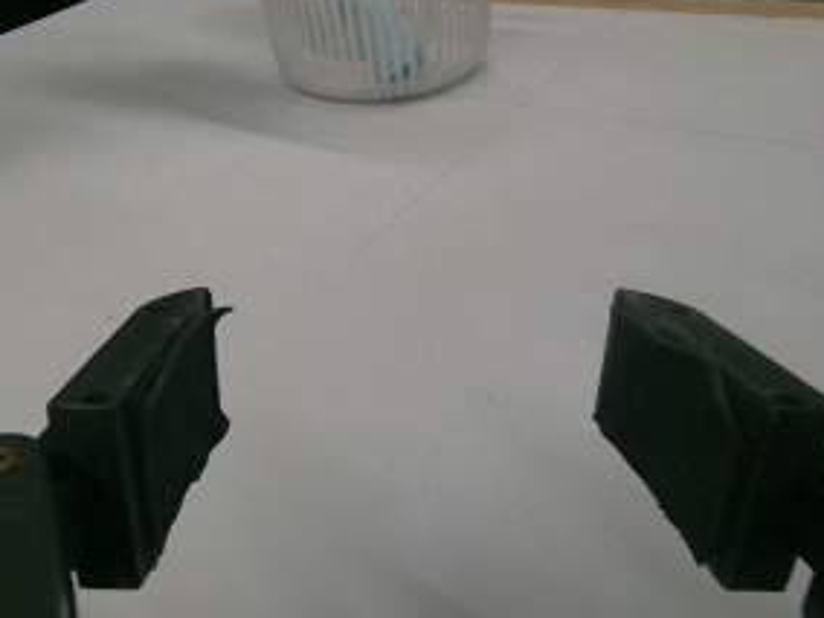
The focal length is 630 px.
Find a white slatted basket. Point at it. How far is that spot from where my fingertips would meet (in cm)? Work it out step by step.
Where the fingertips would meet: pixel (408, 352), depth ~ 11.2 cm
White slatted basket: pixel (378, 30), depth ~ 30.3 cm
Ahead = object depth - fingertip depth = 30.3 - 11.2 = 19.1 cm
Right of the fingertips ~ 0.1 cm
Down from the fingertips ~ -14.4 cm
Total distance = sqrt(ahead**2 + right**2 + down**2) = sqrt(19.1**2 + 0.1**2 + (-14.4)**2) = 23.9 cm
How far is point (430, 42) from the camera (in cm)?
31.3
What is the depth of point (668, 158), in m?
0.254
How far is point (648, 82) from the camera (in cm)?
31.0
